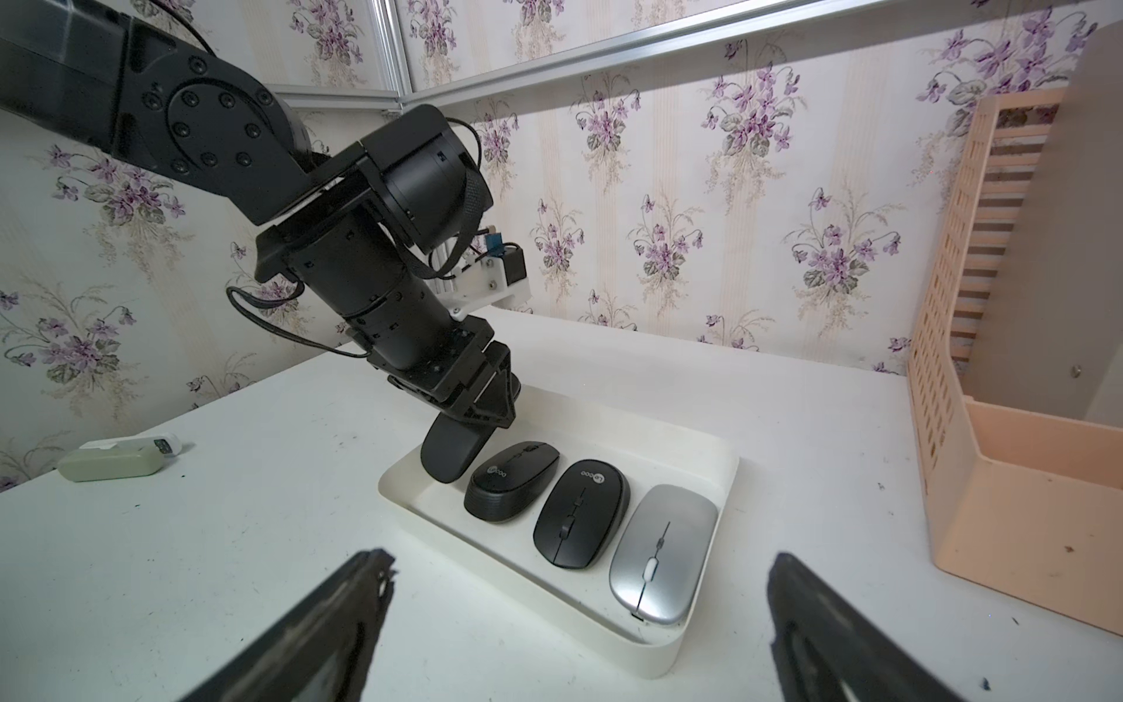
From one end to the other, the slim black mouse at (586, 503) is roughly 8.7 cm.
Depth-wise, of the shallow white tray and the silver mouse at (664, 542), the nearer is the silver mouse.
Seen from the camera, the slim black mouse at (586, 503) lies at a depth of 31.6 cm.
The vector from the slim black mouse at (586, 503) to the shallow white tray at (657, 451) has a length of 10.0 cm.
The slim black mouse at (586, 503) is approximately 5.8 cm in width.
